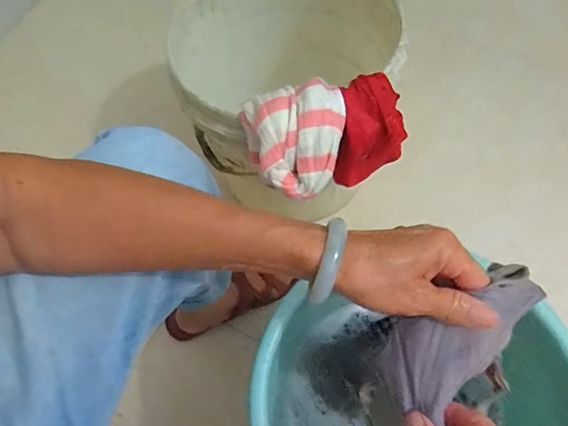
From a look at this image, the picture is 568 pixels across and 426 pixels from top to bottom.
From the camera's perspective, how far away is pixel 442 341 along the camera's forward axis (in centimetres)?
31.5

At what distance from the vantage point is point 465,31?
104.4cm

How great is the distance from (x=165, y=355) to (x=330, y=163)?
485mm

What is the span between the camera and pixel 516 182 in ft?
2.684

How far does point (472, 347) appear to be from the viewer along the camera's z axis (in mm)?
312

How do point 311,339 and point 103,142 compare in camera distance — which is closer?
point 103,142

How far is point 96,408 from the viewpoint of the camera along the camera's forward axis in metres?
0.374

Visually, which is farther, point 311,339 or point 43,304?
point 311,339

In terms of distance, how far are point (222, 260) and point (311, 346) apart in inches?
13.37

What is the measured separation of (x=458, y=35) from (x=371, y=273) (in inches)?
38.10

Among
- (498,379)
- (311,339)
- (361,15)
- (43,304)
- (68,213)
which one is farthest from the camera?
(361,15)

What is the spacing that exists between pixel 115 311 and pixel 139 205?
12.5 cm

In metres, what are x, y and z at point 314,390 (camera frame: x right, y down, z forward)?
(0.039, 0.233, 0.564)

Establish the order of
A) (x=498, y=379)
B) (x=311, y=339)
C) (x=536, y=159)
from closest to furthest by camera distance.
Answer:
(x=498, y=379) → (x=311, y=339) → (x=536, y=159)

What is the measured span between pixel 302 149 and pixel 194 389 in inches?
19.29

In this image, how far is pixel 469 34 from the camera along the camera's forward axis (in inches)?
41.06

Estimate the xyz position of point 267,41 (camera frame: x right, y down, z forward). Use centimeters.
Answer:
(-2.9, -28.5, 71.1)

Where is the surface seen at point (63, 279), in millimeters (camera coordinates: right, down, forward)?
(-172, 51, 328)

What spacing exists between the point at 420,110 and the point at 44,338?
762 millimetres

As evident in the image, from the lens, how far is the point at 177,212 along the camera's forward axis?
0.274 m

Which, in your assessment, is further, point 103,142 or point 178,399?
point 178,399

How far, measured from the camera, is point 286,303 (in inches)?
17.85

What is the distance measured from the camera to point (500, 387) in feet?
1.480
